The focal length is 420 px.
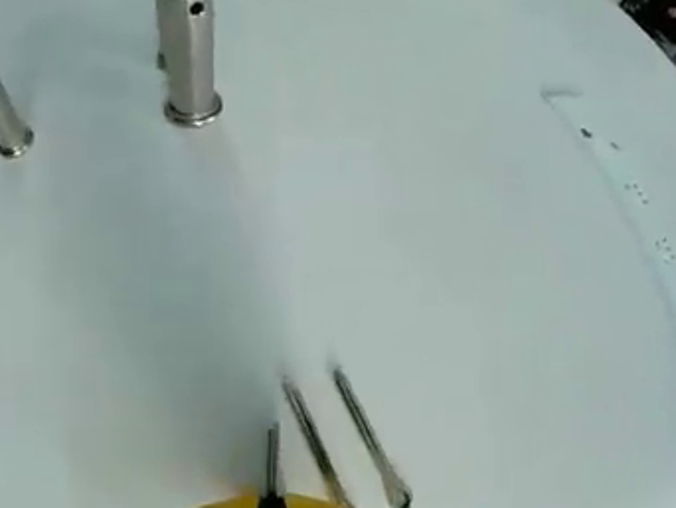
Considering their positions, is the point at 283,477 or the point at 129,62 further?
the point at 129,62

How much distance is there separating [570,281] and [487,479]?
10.4 centimetres

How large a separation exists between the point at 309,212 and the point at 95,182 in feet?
0.287

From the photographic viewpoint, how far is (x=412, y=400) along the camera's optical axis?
0.138 metres

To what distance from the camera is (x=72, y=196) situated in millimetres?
142

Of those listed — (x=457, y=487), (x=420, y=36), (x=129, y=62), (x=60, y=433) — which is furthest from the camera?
(x=420, y=36)

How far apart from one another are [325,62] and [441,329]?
0.495ft

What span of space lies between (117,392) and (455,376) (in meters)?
0.118

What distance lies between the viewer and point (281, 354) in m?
0.134

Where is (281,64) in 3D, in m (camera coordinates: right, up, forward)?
(-0.025, 0.101, 0.204)

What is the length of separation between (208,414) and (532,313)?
138mm

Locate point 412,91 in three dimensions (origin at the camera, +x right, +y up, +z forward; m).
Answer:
(0.044, 0.089, 0.217)

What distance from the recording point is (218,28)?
0.212m

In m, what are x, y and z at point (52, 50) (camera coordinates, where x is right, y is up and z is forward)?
(-0.156, 0.129, 0.183)

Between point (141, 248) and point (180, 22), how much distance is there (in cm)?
8.5

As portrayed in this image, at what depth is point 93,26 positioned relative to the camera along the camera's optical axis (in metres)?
0.198

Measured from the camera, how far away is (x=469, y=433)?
0.137m

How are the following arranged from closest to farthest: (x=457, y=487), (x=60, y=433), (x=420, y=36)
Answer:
1. (x=60, y=433)
2. (x=457, y=487)
3. (x=420, y=36)

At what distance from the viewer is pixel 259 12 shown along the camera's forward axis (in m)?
0.228

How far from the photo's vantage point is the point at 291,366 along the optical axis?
0.133m

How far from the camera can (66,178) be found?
0.478 feet

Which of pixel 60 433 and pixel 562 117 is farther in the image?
pixel 562 117

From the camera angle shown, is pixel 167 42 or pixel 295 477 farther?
pixel 167 42
